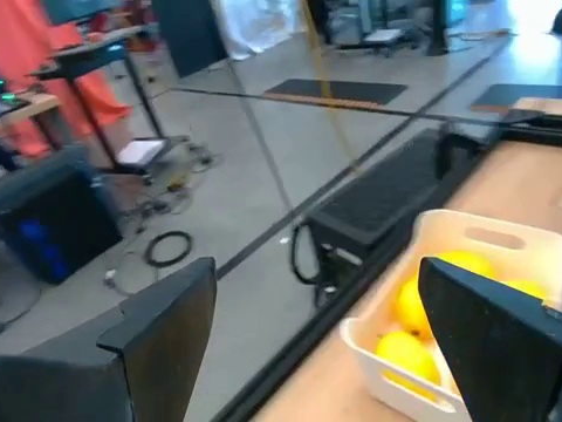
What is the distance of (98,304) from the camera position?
6.086 ft

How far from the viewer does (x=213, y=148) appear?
121.53 inches

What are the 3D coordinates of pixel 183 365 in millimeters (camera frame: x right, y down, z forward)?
(-21, 33, 82)

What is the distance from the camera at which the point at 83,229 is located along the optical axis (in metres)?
2.108

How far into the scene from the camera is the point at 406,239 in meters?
0.481

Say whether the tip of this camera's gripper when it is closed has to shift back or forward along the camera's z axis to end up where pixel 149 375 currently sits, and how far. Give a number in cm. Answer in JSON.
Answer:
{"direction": "back", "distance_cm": 4.2}

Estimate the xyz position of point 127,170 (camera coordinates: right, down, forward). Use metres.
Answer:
(-1.127, -0.295, 2.789)

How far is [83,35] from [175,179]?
1.195 metres

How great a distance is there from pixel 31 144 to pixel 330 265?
2177 millimetres

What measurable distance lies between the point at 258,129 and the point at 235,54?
101.21 inches

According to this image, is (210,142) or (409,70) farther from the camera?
(409,70)

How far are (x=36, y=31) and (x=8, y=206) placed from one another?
4.470 ft

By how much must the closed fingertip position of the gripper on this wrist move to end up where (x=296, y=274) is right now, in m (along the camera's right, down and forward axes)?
(0.050, 0.231, 1.384)

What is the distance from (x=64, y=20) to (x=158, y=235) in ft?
5.358

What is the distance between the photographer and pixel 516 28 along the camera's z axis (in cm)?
369.4

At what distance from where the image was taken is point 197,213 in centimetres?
232.4

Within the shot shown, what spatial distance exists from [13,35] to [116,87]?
1.751 m

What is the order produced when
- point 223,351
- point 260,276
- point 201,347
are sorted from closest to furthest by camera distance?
point 201,347 < point 223,351 < point 260,276

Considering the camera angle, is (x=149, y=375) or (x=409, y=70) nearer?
(x=149, y=375)

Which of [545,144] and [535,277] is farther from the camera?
[545,144]

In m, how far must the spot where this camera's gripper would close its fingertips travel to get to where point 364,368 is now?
0.238

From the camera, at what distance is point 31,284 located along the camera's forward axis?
2115 millimetres

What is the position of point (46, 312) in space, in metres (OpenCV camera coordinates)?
(-1.176, 0.508, 1.895)

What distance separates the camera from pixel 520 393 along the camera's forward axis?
0.222 ft

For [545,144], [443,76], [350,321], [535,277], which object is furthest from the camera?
[443,76]

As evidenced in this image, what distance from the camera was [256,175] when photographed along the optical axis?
2.542 m

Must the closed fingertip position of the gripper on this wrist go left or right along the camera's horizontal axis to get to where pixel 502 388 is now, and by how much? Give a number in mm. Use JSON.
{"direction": "right", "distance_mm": 32}
